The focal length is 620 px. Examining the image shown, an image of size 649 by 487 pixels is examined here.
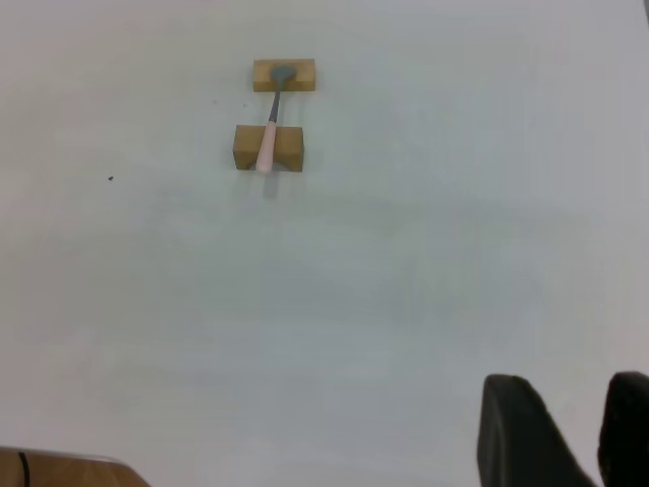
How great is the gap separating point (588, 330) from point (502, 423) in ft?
1.42

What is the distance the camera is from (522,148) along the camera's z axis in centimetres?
57.7

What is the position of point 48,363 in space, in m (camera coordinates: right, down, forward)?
(-0.210, 0.089, 0.482)

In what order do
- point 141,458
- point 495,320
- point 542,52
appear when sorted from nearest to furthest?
point 141,458, point 495,320, point 542,52

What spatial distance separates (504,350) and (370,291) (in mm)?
114

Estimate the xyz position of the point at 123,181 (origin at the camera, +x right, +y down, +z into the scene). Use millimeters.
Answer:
(-178, -62, 564)

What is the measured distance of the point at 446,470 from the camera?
0.44m

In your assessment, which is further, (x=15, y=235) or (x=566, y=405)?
(x=15, y=235)

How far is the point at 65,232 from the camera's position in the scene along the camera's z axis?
0.54 metres

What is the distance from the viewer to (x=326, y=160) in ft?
1.88

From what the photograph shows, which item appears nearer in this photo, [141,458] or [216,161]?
[141,458]

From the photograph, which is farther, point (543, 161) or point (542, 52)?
point (542, 52)

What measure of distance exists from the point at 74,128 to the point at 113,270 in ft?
0.53

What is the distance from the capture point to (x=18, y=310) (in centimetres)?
50.4

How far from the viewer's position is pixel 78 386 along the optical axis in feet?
1.55

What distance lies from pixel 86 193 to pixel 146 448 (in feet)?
0.78

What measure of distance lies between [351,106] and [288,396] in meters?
0.29

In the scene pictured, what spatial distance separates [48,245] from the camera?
0.53 meters

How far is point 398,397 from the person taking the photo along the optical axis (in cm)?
46.7

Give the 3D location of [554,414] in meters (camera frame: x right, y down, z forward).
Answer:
(0.174, 0.123, 0.461)

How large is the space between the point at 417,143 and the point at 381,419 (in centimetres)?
26.1

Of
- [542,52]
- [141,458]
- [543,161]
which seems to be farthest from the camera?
[542,52]

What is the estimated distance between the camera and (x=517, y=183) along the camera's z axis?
0.56 metres
